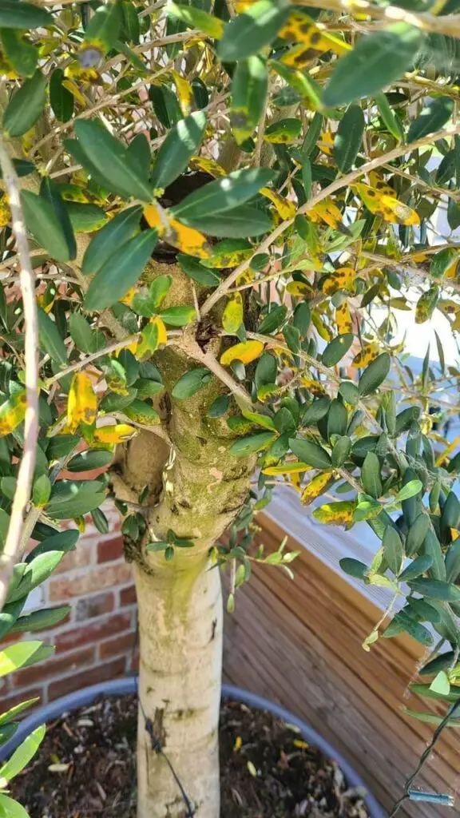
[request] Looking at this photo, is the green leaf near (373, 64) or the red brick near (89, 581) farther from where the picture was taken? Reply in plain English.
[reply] The red brick is the more distant one.
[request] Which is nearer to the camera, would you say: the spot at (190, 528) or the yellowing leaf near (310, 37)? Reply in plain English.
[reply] Pretty sure it's the yellowing leaf near (310, 37).
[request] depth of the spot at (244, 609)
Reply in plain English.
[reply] 195.5 cm from the camera.
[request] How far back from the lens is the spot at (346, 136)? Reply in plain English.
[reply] I'd say 66.0 cm.
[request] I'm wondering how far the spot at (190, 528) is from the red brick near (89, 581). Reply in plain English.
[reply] ~94.7 cm
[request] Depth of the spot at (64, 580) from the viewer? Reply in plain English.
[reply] Its depth is about 183.3 cm.
